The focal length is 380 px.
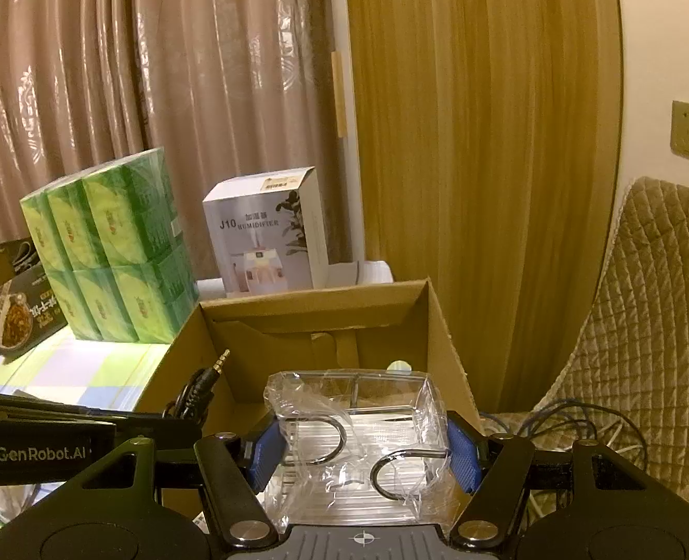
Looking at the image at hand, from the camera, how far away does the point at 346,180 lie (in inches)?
55.95

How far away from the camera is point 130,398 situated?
0.417 meters

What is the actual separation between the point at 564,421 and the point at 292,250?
60.7 centimetres

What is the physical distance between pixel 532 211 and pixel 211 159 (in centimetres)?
115.8

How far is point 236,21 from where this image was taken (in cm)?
114.0

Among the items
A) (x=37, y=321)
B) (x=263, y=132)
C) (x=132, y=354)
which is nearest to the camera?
(x=132, y=354)

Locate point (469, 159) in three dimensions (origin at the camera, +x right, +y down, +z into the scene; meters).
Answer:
(0.204, -0.203, 0.600)

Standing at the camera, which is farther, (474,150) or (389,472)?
(474,150)

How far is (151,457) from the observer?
75 mm

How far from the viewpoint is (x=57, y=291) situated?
0.509 metres

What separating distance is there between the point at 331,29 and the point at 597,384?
1.344 meters

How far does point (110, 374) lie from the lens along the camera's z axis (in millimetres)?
463

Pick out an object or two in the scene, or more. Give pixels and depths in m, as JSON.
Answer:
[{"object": "wood-grain panel", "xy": [478, 147], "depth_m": 0.591}, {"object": "beige quilted chair cushion", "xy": [676, 329], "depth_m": 0.407}]

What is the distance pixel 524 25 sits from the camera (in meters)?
0.492

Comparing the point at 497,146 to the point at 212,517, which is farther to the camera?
the point at 497,146

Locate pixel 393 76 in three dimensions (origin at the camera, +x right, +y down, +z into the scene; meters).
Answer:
(0.071, -0.316, 0.540)

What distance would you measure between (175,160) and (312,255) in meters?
1.109

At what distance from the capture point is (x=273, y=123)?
1303 mm
